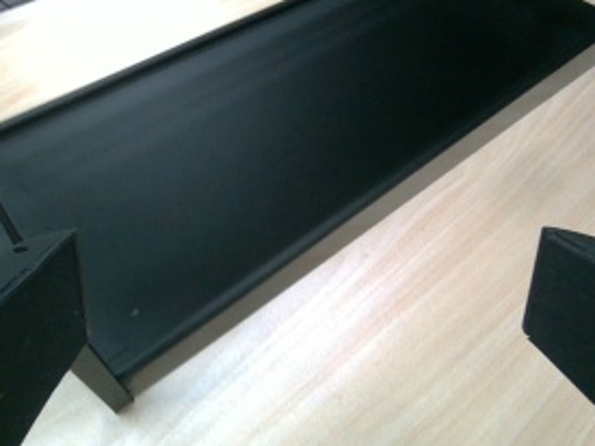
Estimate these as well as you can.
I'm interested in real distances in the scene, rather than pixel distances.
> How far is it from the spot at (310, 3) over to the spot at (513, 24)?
Around 19.2 centimeters, point to point.
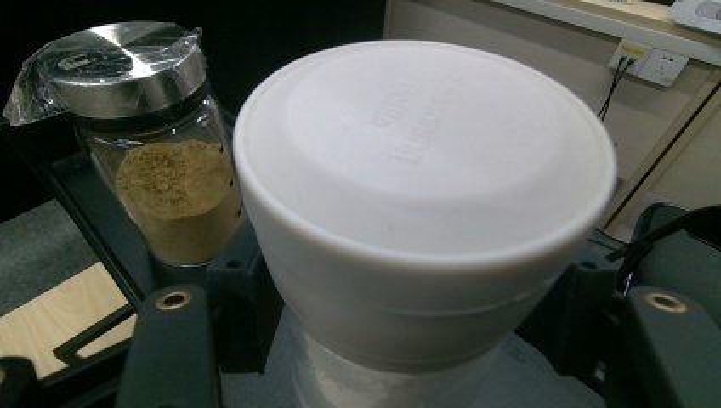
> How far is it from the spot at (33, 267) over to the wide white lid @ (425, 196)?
Around 171.7 centimeters, point to point.
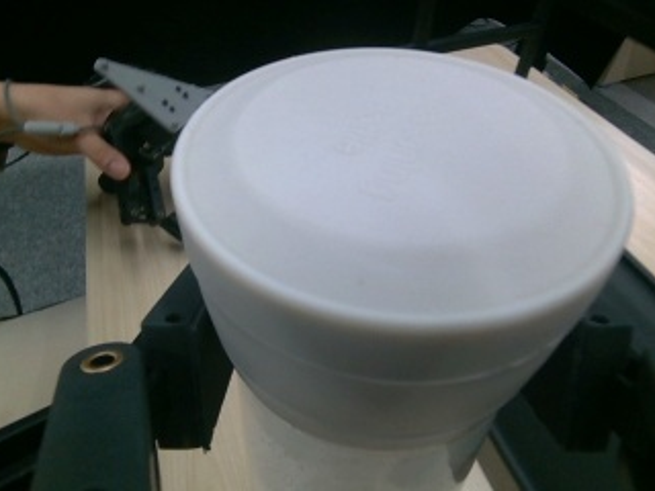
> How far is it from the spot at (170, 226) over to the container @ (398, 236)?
Around 36.5 centimeters, point to point.
